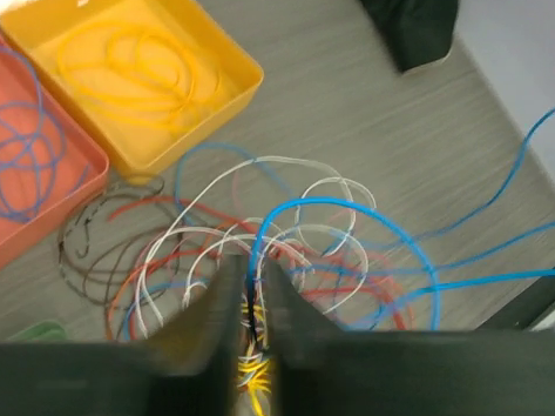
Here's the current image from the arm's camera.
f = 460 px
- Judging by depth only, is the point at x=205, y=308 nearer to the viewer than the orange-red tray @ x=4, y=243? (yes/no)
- Yes.
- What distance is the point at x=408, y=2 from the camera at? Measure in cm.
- 62.6cm.
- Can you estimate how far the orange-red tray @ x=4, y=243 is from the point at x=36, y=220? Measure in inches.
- 1.2in.
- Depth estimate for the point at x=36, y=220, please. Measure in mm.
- 380mm.
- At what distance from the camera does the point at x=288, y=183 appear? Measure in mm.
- 538mm.
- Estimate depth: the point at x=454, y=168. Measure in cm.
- 63.1cm.
